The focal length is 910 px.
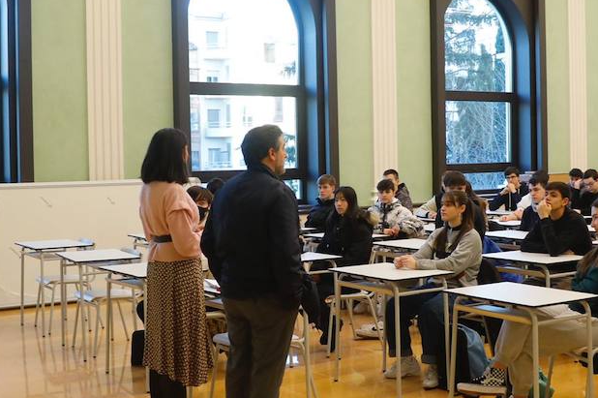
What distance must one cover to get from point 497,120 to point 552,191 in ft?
19.5

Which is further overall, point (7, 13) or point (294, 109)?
point (294, 109)

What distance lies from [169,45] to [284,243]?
18.6 feet

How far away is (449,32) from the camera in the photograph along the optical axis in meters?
11.2

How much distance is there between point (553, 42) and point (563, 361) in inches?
265

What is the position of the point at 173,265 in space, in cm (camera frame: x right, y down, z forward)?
(-61, 32, 447)

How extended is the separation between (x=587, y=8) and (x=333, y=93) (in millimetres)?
4352

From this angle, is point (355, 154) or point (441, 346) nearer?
point (441, 346)

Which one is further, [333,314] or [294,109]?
[294,109]

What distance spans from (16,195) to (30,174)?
0.24 meters

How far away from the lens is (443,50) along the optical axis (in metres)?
10.8

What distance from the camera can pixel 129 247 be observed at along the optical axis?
8.83m

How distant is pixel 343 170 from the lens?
10.1 meters

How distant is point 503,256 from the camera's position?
599 cm

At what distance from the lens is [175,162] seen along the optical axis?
4.49m

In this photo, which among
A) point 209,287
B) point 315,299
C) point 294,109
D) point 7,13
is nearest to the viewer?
point 315,299

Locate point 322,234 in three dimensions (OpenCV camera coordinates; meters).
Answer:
(0.21, 0.31, 8.06)

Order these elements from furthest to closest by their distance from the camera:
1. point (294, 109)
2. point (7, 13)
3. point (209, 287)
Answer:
point (294, 109) > point (7, 13) > point (209, 287)

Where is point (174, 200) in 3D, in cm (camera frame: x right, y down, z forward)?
(-59, 1, 440)

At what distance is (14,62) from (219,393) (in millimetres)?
4319

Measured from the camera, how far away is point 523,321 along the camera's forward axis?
4373 millimetres

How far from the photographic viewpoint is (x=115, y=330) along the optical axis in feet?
24.1

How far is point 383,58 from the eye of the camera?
1029 centimetres
